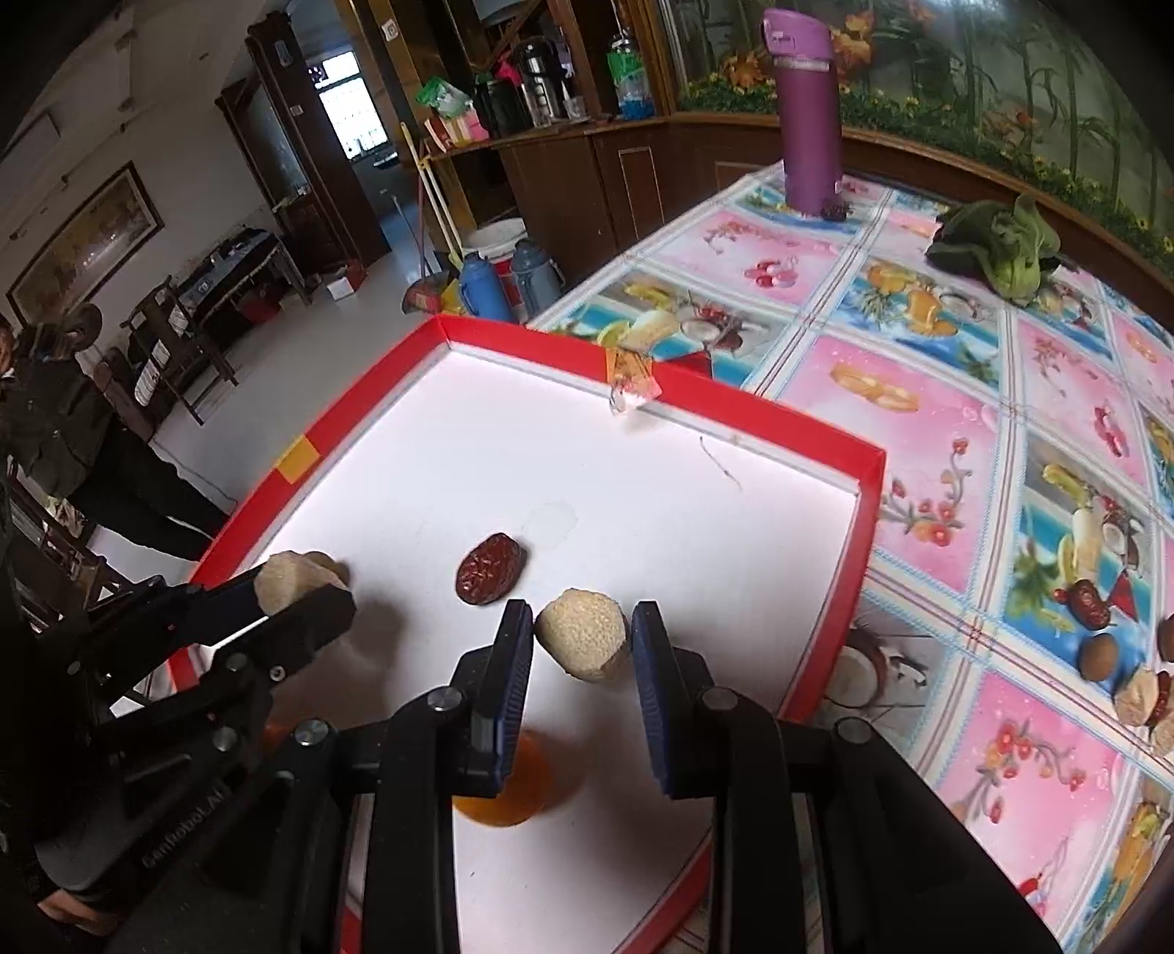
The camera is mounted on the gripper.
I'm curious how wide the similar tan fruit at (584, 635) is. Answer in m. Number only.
0.025

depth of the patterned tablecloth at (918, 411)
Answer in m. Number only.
0.182

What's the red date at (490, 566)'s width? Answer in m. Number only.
0.022

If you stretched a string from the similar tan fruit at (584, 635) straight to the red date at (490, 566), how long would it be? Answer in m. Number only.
0.056

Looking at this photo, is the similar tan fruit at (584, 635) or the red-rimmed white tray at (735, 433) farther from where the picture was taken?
red-rimmed white tray

